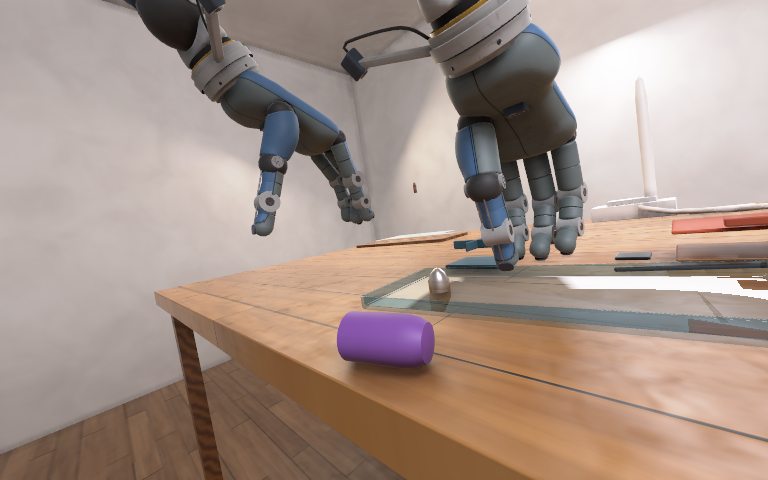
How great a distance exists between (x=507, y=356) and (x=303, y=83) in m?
3.284

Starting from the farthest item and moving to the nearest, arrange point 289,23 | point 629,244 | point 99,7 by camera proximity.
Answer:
point 289,23
point 99,7
point 629,244

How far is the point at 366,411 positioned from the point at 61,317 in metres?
2.406

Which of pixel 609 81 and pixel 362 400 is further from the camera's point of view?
pixel 609 81

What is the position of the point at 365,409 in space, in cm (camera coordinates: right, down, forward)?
(-1.4, 12.4, 21.4)

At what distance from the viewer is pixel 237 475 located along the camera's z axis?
3.724ft

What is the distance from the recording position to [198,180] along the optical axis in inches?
87.64

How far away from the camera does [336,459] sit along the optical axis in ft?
3.731

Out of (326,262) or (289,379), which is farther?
(326,262)

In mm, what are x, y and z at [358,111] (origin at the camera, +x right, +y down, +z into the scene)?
(-292, -1473, 3340)

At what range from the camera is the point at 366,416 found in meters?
0.214

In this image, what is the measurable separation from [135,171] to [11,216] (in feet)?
2.026

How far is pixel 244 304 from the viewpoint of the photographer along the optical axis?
1.934 ft

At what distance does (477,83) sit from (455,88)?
2.5 cm

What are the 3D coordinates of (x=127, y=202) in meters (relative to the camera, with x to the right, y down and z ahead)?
(-1.700, -0.249, 1.932)

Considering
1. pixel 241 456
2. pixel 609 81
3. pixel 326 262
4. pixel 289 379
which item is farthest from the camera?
pixel 609 81

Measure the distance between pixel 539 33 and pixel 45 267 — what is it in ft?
8.302

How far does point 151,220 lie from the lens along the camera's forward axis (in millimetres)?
2013

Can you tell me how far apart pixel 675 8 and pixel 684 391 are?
7.693 feet

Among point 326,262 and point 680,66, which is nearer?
point 326,262

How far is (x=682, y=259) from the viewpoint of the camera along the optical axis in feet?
1.297

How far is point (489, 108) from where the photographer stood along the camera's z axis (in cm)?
29.8

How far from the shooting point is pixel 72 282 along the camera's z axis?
1.736m
